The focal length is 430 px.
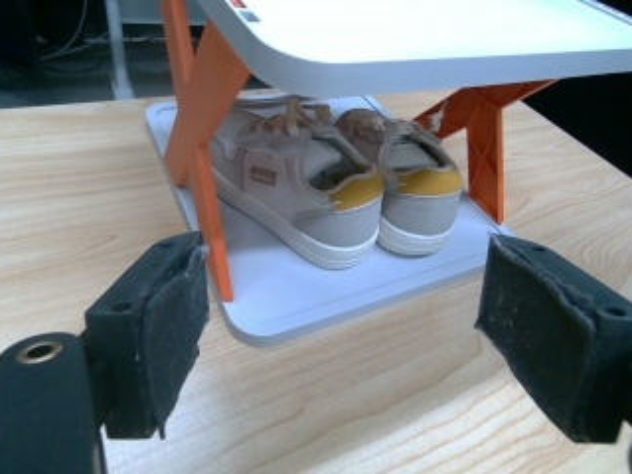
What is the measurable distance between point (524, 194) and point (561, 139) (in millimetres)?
156

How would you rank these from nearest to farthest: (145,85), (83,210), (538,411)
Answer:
(538,411) < (83,210) < (145,85)

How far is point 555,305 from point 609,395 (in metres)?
0.016

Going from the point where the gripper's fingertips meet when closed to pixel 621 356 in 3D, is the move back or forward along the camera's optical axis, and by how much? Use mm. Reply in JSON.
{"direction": "back", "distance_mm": 44}

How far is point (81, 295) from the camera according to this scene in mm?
252

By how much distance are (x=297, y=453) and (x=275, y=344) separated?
62mm

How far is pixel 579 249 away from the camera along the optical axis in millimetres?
375

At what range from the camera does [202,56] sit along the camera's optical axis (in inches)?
7.88

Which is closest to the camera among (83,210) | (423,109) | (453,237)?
(83,210)

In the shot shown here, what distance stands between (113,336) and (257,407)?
0.179m

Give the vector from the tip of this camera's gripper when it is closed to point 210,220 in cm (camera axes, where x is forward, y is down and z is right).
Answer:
(12.8, -1.7, -6.6)

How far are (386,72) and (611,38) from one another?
0.482ft

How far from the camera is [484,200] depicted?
36.6 cm

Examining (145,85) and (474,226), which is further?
(145,85)

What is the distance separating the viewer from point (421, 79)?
0.510 ft

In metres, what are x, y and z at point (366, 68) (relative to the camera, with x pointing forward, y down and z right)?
(0.141, -0.055, 0.016)

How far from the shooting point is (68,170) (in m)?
0.321

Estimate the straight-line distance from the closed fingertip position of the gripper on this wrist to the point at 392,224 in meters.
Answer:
0.190

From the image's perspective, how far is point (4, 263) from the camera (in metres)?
0.256

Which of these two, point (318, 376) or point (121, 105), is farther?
point (121, 105)

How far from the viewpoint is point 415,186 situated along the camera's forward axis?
0.913 ft

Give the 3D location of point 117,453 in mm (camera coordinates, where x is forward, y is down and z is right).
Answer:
(199, 103, -94)

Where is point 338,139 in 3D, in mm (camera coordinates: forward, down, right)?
(292, -66, 15)

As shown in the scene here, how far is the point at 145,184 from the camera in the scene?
327 mm

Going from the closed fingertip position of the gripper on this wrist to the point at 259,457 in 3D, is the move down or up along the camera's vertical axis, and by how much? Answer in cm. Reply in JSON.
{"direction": "down", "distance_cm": 10.2}

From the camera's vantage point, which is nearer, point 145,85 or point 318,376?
point 318,376

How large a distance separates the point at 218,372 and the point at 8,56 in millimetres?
1534
